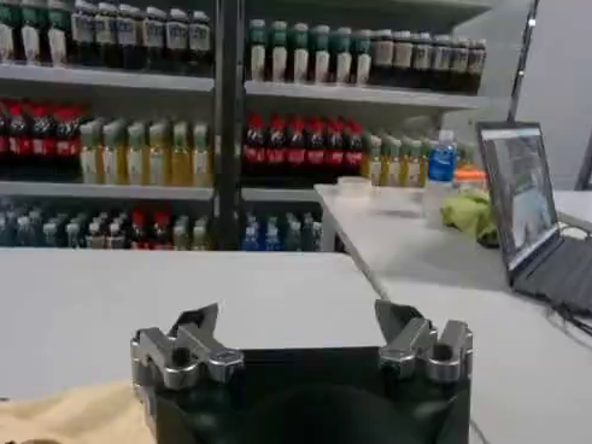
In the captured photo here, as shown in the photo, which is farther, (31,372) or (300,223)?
(300,223)

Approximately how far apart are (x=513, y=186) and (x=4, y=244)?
1486 millimetres

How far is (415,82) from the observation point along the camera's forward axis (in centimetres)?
145.5

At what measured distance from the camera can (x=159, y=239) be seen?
4.579 feet

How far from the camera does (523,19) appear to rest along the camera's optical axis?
133.6 cm

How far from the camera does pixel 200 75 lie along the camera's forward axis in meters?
1.334

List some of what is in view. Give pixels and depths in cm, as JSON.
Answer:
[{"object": "shirt", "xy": [31, 416], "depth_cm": 30.2}]

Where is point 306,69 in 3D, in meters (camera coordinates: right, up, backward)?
(0.037, 0.530, -1.399)

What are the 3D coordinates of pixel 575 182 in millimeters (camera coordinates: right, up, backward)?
(1601, 224, -2293)

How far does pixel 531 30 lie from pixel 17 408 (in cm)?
161.0

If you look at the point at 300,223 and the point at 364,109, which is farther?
the point at 364,109

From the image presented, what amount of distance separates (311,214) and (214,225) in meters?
0.398

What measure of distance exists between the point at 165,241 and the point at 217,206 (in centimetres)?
25.1

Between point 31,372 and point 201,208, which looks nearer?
point 31,372

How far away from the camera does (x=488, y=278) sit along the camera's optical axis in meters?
0.643

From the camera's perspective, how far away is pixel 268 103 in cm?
159.7

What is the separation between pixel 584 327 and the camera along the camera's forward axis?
490mm

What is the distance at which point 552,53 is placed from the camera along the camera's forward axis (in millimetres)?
2057
